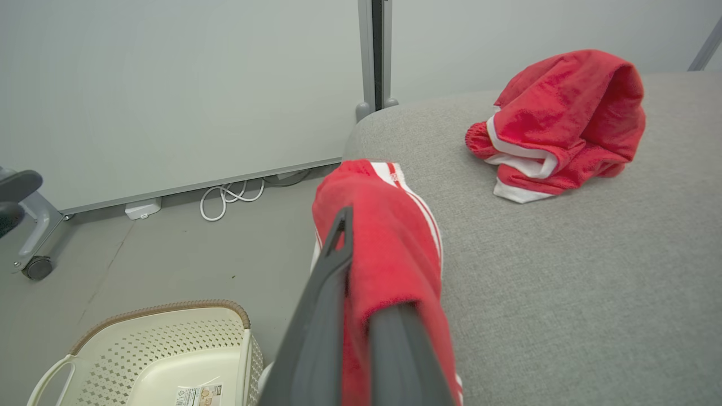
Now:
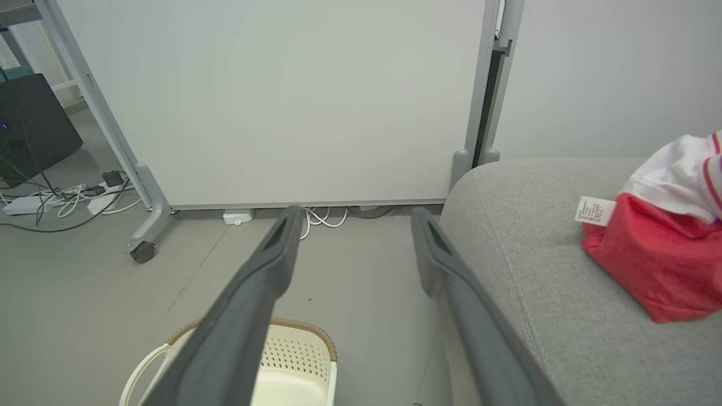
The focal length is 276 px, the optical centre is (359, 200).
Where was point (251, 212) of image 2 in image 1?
[158, 201]
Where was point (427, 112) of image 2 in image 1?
[319, 67]
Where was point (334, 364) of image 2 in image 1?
[247, 331]
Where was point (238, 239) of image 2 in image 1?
[147, 233]
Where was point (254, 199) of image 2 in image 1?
[155, 187]
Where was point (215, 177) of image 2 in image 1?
[101, 170]
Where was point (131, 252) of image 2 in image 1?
[22, 271]
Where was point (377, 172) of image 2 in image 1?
[283, 138]
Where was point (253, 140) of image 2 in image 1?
[134, 121]
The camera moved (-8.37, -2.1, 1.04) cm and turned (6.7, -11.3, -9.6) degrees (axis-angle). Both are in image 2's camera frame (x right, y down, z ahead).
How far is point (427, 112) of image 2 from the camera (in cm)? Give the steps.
Match in image 1: (319, 67)
Lens distortion: small
Without the rotation = (319, 67) rotated by (-6.7, 11.3, 9.6) degrees = (393, 105)
Disparity in x = 393 - 427 = -34 px
Pixels from centre = 393 - 359 = 34 px
Depth = (focal length * move right - pixels from centre * move ahead) / disparity = (276 * (-8.37) - 34 * 1.04) / (-34) = (-2310.12 - 35.36) / (-34) = -2345.48 / (-34) = 69.0 cm
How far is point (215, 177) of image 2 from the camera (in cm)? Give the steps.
Match in image 1: (101, 170)
Lens distortion: too large to triangulate
Estimated depth ~ 84.0 cm
